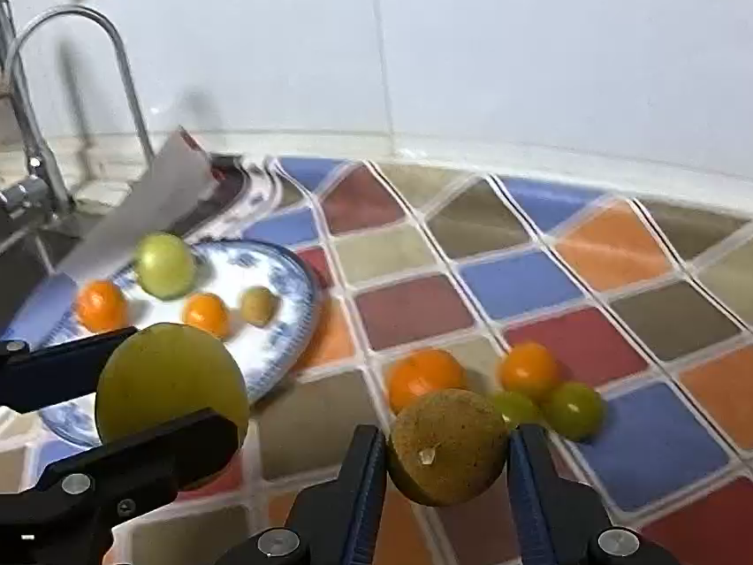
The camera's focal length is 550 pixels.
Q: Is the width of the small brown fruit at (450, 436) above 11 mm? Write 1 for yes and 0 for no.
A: 1
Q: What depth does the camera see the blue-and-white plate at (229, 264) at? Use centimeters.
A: 40.8 cm
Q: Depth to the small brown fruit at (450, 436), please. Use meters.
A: 0.113 m
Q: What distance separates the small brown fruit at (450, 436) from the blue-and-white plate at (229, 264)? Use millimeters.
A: 345 mm
